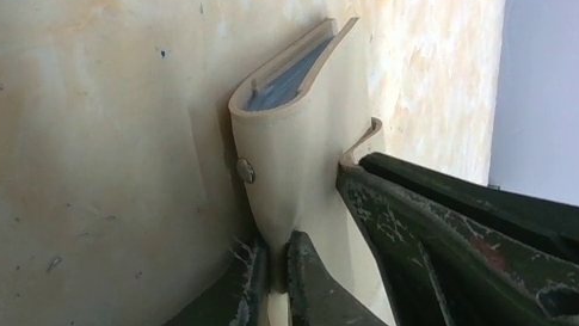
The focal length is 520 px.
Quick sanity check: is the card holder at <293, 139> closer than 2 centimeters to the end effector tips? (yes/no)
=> no
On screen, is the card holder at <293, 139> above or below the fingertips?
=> above
